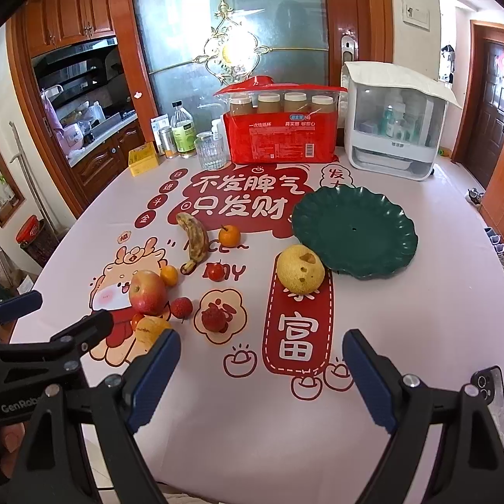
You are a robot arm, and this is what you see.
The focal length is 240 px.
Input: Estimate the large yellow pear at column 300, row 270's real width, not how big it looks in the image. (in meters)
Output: 0.071 m or so.
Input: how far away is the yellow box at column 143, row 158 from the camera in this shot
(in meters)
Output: Approximately 0.656 m.
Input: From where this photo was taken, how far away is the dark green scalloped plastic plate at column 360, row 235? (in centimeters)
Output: About 40.3 cm from the camera.
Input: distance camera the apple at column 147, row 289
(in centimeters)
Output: Roughly 31.7 cm.
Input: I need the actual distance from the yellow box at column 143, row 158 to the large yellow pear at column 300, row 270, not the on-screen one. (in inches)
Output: Somewhere around 26.3 in.
